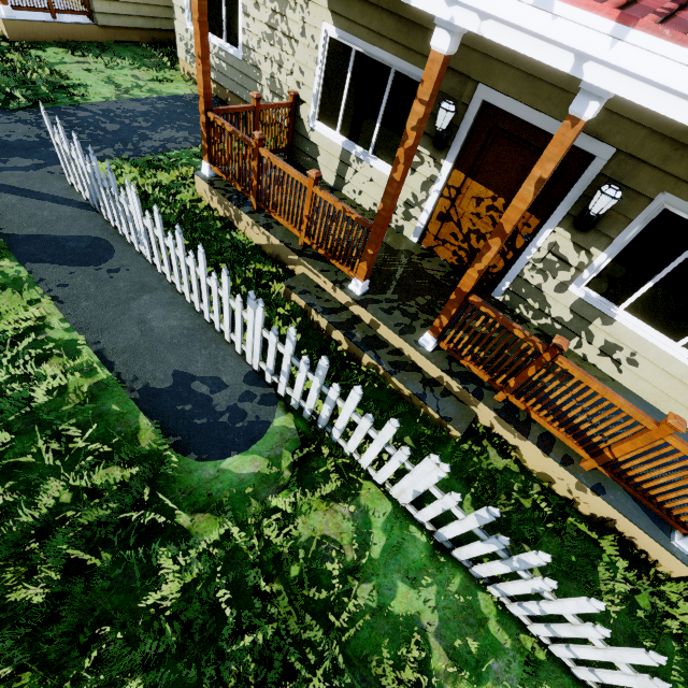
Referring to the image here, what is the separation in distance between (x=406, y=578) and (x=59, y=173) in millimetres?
7474

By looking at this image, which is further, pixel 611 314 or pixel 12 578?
pixel 611 314

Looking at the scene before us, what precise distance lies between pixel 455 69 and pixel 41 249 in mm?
5758

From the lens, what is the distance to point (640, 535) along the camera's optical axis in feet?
11.5

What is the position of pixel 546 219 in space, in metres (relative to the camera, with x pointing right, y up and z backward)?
(2.63, 1.61, -4.46)

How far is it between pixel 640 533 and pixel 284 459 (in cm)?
370

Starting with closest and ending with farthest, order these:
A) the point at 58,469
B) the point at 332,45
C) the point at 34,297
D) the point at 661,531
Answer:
the point at 58,469 < the point at 661,531 < the point at 34,297 < the point at 332,45

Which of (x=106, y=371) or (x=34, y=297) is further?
(x=34, y=297)

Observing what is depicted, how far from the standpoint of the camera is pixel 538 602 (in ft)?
9.07

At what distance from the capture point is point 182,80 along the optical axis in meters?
8.74

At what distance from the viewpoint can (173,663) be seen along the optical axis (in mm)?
2539

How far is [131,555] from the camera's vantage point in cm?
285

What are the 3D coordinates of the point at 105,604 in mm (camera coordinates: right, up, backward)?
(-1825, -1998, -2637)

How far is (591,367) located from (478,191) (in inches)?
116

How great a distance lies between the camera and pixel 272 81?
7223mm

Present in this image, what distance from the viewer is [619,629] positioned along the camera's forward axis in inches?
125

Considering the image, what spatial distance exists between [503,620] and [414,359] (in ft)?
8.73

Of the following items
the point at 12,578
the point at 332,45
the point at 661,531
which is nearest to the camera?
the point at 12,578

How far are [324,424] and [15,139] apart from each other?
284 inches

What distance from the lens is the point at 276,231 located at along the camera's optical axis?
5.11 metres

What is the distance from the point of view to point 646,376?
4535 millimetres

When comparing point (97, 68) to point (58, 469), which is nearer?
point (58, 469)

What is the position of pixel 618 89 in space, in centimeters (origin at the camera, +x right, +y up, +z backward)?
(169, 156, -212)
